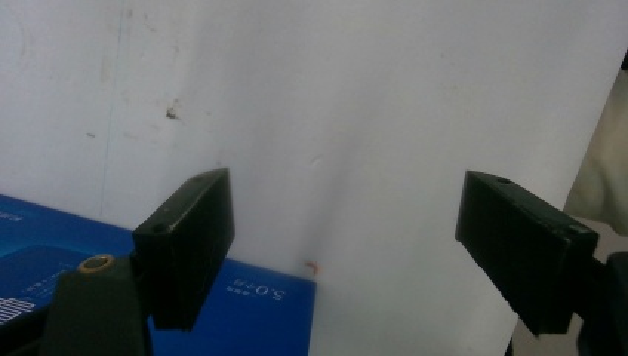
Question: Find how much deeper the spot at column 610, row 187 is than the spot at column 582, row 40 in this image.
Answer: I'd say 0.117 m.

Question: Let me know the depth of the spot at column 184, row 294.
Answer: It's roughly 0.074 m from the lens.

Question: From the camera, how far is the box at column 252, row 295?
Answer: Its depth is about 0.183 m.

